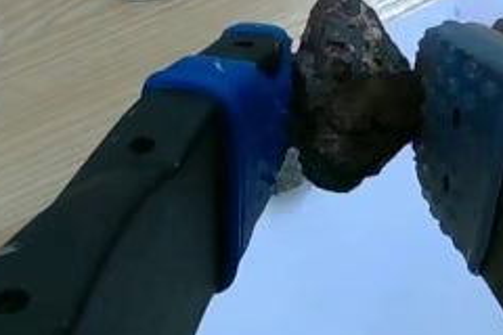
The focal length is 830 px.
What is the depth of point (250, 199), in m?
0.125
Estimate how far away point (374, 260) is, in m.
0.292
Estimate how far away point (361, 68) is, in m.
0.132
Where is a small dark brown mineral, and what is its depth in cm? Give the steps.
Position in the image: (353, 82)
Edge pixels: (294, 86), (420, 86)
Span in pixels = 420 - 294 = 126 px
True span ≈ 2.1 cm
Depth = focal length × true span / span in pixels = 830 × 2.1 / 126 = 13.8 cm
